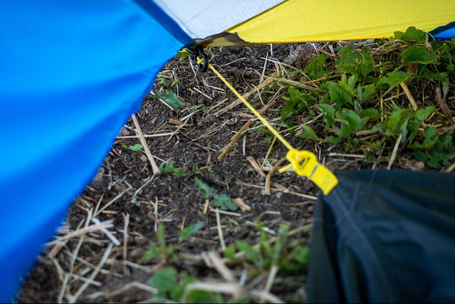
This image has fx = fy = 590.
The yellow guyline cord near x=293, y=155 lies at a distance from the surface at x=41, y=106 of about 12 inches.
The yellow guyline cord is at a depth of 27 inches.
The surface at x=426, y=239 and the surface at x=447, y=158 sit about 8 inches from each other.
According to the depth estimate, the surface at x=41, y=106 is 27 inches from the camera.
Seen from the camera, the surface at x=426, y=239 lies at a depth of 24 inches.
